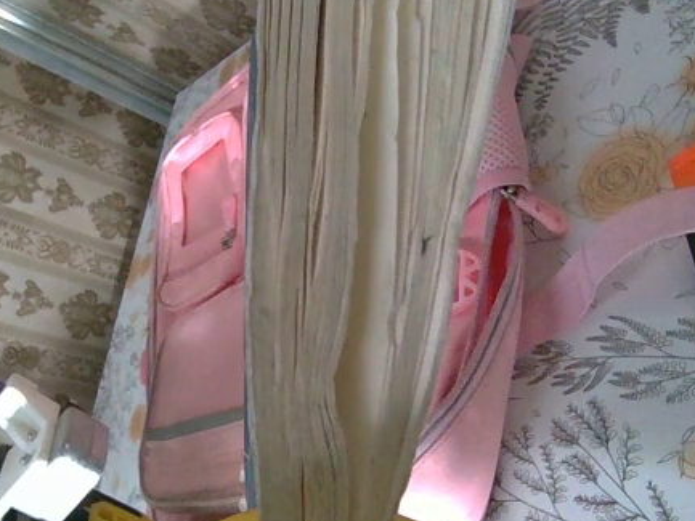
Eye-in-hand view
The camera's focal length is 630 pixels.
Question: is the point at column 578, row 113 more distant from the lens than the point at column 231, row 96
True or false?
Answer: False.

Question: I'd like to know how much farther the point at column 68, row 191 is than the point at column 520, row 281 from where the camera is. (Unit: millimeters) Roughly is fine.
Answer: Approx. 506 millimetres.

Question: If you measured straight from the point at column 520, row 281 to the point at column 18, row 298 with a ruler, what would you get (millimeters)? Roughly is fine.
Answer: Approx. 669 millimetres.

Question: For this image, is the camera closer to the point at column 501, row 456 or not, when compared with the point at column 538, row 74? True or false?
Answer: True.

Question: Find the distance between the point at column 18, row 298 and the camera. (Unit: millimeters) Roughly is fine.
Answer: Approx. 752 millimetres.

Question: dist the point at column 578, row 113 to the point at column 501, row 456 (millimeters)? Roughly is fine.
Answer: Approx. 176 millimetres.

